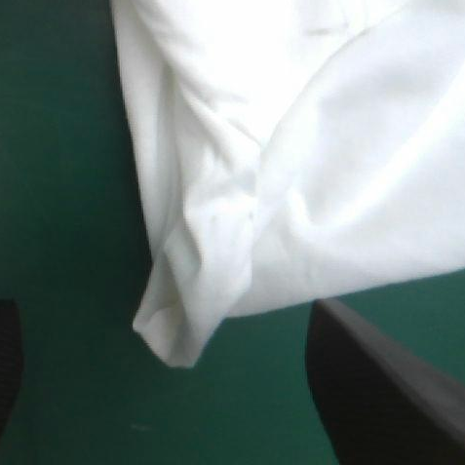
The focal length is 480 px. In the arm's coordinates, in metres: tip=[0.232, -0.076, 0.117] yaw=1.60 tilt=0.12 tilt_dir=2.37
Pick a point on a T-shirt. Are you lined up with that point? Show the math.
T-shirt: at (177, 333)
Going straight down, the gripper lands at: (161, 292)
Gap right in the image ≈ 0.004 m
Gap up in the image ≈ -0.009 m
Image right, in the arm's axes = (cos(yaw), sin(yaw)) = (cos(1.60), sin(1.60)) = (-0.029, 1.000)
Image up, in the arm's axes = (-sin(yaw), cos(yaw)) = (-1.000, -0.029)
Move = gap right × image right + gap up × image up = 0.004 × (-0.029, 1.000) + (-0.009) × (-1.000, -0.029) = (0.009, 0.004) m
Target = tip + move = (0.232, -0.076) + (0.009, 0.004) = (0.241, -0.072) m
Length of the move = √(0.009² + 0.004²) = 0.010 m
Lined up (within 0.02 m)? 0.010 < 0.02, so yes
